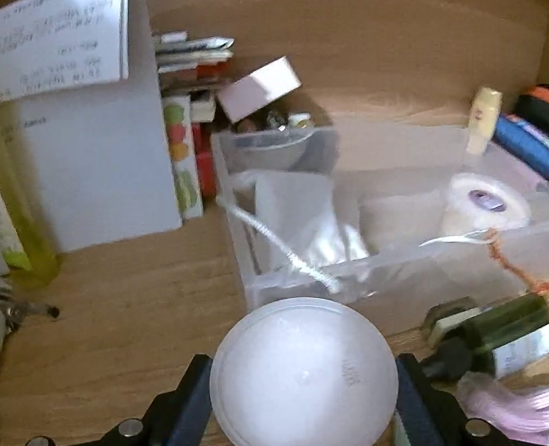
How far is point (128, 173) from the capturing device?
25.5 cm

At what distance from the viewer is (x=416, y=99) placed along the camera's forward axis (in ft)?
1.360

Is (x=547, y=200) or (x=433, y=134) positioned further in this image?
(x=433, y=134)

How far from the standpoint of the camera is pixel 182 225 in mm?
299

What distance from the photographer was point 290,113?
0.342m

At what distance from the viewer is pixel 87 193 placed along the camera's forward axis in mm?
254

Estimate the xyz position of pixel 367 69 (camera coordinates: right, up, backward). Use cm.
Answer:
(10.8, 19.2, -38.0)

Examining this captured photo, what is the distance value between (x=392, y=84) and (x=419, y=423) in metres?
0.414

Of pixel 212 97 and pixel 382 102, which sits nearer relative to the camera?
pixel 212 97

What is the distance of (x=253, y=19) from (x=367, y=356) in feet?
1.139

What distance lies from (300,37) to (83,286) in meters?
0.328

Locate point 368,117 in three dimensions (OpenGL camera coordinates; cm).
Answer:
(11.9, 14.0, -41.8)

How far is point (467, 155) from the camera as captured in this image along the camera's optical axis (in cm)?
31.3

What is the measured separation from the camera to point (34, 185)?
0.235m

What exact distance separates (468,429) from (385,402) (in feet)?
0.115

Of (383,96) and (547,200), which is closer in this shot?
(547,200)

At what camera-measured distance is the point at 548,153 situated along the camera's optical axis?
32.4cm
